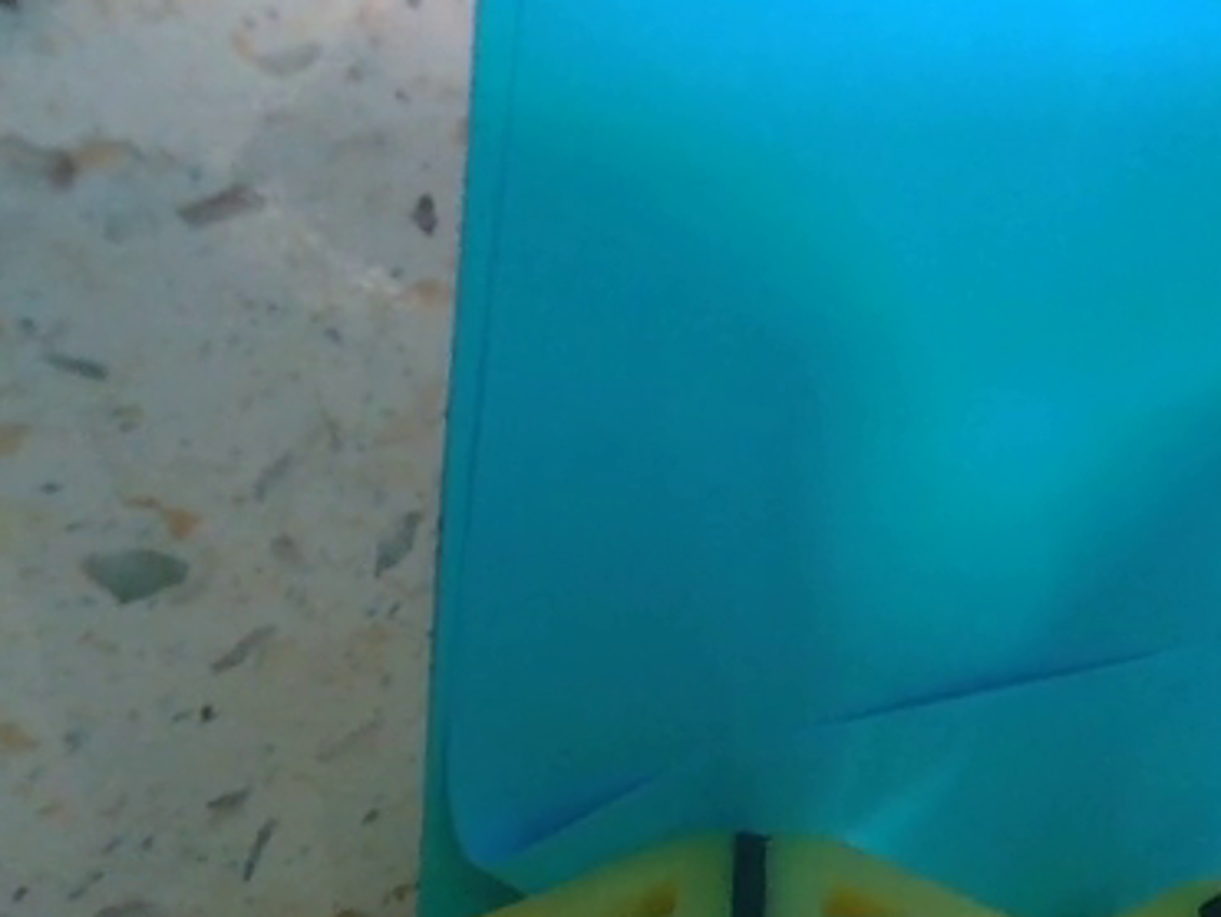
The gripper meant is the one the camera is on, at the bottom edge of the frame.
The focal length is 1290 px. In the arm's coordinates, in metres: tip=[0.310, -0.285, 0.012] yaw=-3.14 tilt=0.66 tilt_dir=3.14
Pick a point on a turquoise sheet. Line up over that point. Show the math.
Turquoise sheet: pixel (1008, 37)
Where the gripper would land: (731, 882)
Gap right in the image ≈ 0.021 m
Gap up in the image ≈ 0.059 m
Image right, in the arm's axes = (cos(yaw), sin(yaw)) = (cos(-3.14), sin(-3.14)) = (-1.000, -0.002)
Image up, in the arm's axes = (-sin(yaw), cos(yaw)) = (0.002, -1.000)
Move = gap right × image right + gap up × image up = 0.021 × (-1.000, -0.002) + 0.059 × (0.002, -1.000) = (-0.021, -0.059) m
Target = tip + move = (0.310, -0.285) + (-0.021, -0.059) = (0.289, -0.344) m
Distance to move = √((-0.021)² + (-0.059)²) = 0.063 m
Lined up before moving (within 0.02 m)? 0.063 ≥ 0.02, so no
